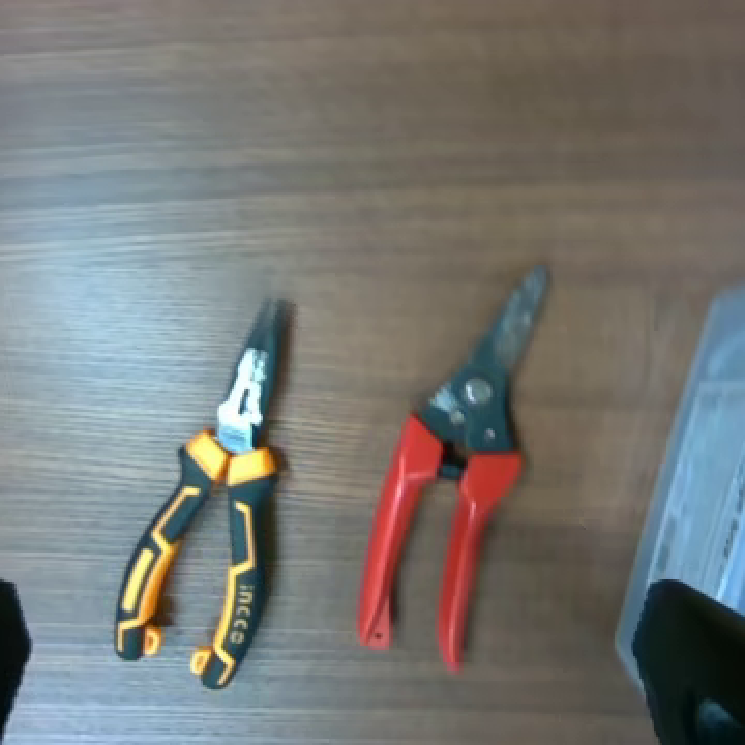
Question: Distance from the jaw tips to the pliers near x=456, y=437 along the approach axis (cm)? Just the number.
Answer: 16.8

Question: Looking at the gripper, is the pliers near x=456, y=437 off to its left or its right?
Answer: right

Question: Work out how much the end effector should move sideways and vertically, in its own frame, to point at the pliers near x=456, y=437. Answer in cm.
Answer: right 5.0, down 7.4

